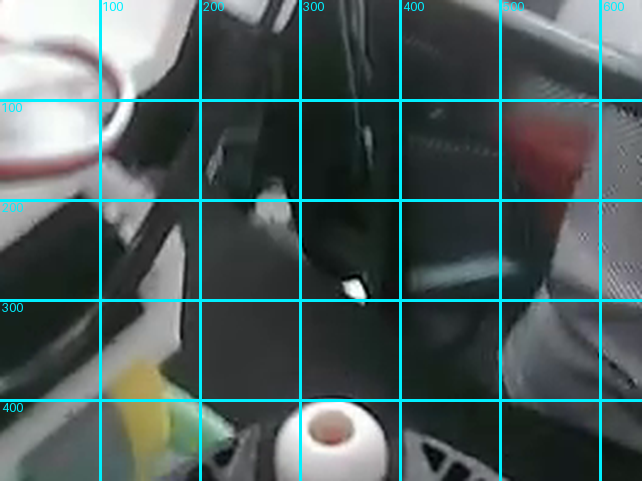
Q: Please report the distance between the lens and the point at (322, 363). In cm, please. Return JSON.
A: {"value_cm": 58.8}
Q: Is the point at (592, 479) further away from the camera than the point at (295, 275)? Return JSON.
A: {"value": false}
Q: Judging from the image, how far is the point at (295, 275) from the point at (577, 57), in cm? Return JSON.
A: {"value_cm": 21.7}
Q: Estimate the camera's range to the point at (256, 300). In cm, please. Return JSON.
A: {"value_cm": 63.9}
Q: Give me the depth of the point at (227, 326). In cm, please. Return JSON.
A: {"value_cm": 60.4}
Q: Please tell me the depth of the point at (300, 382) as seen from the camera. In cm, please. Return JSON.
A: {"value_cm": 56.9}
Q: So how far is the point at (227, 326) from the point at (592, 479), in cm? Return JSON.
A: {"value_cm": 21.0}
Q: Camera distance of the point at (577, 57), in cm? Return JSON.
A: {"value_cm": 57.0}
